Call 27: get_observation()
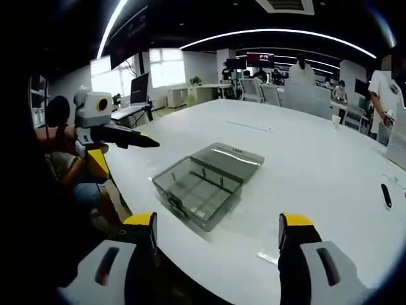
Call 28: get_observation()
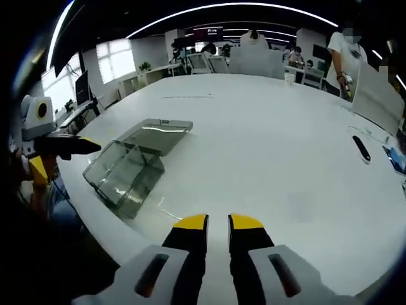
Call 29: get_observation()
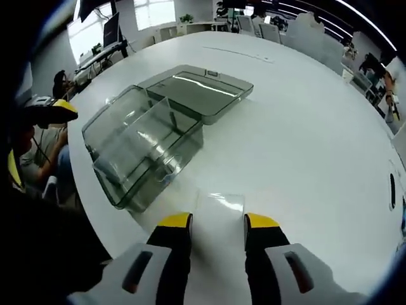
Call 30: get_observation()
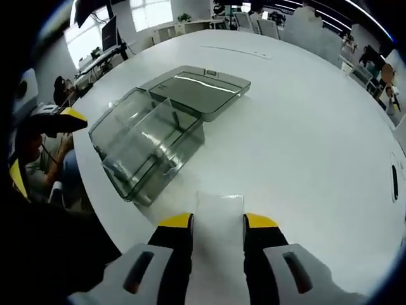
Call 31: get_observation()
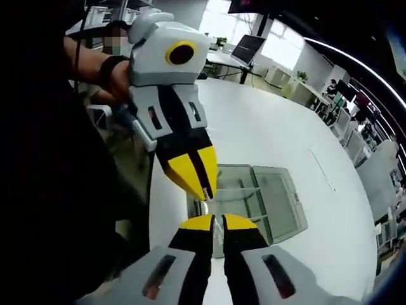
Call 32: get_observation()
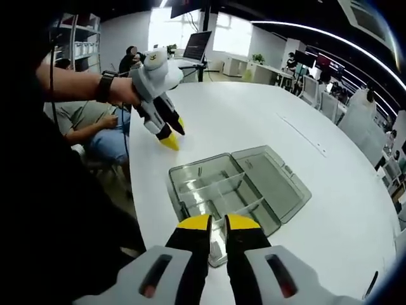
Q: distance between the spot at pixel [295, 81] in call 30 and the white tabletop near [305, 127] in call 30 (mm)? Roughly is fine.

173

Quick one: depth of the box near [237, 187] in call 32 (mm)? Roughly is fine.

248

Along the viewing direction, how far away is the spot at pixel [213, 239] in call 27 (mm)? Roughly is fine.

198

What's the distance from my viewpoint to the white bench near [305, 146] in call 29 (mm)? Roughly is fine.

163

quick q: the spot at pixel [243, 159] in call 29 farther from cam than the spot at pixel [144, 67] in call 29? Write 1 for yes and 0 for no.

0

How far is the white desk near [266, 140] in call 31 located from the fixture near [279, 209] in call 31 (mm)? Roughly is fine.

244

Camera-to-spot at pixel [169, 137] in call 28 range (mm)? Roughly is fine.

287

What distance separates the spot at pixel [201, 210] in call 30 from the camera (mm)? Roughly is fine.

133

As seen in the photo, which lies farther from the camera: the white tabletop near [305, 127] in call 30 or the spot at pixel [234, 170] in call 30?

white tabletop near [305, 127] in call 30

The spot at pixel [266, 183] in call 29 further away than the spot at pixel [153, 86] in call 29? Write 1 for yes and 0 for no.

0

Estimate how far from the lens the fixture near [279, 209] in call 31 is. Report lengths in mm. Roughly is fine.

245

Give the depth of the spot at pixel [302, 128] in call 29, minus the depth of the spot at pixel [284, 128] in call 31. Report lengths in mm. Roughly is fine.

-334

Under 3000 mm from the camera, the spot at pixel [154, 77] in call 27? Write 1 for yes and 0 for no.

0

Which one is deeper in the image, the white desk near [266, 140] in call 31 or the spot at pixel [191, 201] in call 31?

white desk near [266, 140] in call 31

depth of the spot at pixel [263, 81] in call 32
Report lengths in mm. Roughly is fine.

3610

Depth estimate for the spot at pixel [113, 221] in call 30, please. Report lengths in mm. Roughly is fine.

125

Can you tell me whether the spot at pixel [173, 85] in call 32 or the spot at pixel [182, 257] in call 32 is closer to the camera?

spot at pixel [182, 257] in call 32

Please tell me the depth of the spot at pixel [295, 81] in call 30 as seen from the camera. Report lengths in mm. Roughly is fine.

258

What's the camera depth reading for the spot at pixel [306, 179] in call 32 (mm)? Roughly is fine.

287

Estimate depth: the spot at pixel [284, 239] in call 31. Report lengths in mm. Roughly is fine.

187

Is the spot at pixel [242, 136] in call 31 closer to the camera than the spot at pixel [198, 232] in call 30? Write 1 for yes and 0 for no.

0

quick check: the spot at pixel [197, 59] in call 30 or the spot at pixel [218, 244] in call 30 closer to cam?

spot at pixel [218, 244] in call 30

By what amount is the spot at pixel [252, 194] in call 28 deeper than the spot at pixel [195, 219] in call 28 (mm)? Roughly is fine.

97

